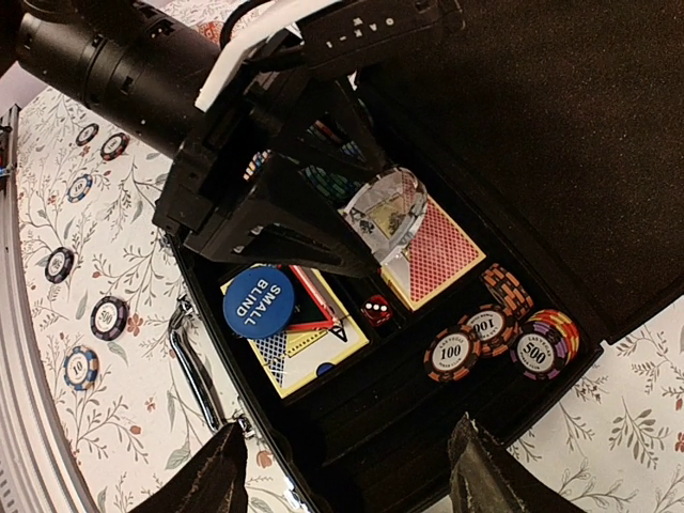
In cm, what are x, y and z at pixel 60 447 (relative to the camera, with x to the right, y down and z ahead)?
(-24.9, 16.9, 22.1)

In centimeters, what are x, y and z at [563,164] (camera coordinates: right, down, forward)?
(13.4, -5.5, 19.1)

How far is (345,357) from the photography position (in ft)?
0.710

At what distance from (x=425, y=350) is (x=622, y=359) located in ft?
0.517

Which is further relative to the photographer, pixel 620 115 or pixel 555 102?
pixel 555 102

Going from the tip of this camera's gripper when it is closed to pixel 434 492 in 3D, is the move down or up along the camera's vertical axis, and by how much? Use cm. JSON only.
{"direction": "down", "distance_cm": 8.0}

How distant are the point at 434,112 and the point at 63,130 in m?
0.525

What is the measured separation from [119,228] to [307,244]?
0.825ft

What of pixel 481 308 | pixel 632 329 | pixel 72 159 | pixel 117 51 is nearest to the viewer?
pixel 117 51

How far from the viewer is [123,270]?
291mm

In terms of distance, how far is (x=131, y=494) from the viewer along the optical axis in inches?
8.04

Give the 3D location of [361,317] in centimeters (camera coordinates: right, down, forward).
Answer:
(1.1, 4.1, 23.2)

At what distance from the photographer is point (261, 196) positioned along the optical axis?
0.389 feet

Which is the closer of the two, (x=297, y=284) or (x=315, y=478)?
(x=315, y=478)

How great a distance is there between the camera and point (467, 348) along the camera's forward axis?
20.5cm

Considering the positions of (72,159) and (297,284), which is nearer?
(297,284)

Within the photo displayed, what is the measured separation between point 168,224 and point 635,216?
24.2cm

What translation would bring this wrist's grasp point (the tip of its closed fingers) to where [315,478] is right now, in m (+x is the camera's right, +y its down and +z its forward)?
(-0.018, 0.076, 0.088)

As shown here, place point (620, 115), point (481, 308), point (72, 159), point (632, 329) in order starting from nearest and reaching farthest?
point (620, 115)
point (632, 329)
point (481, 308)
point (72, 159)

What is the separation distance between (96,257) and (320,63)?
31.4 centimetres

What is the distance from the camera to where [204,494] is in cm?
6.3

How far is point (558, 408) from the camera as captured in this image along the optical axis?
0.674 ft

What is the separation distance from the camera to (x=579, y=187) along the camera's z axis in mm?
187

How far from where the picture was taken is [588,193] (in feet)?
0.603

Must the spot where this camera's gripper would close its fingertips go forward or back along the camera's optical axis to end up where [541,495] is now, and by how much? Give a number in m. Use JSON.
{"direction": "back", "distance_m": 0.041}

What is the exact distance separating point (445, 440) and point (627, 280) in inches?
5.96

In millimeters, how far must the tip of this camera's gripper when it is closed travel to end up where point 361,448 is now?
125
